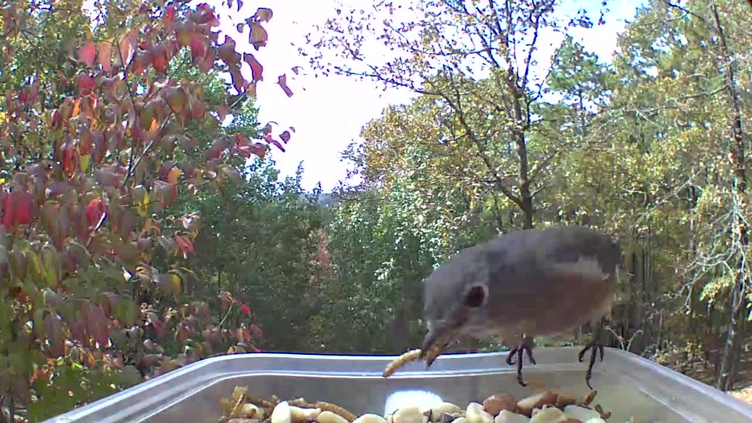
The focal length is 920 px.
**Question:** Depth estimate for the bird at (524, 289), please.
(a) 152mm
(b) 260mm
(c) 753mm
(d) 442mm
**Answer:** (d) 442mm

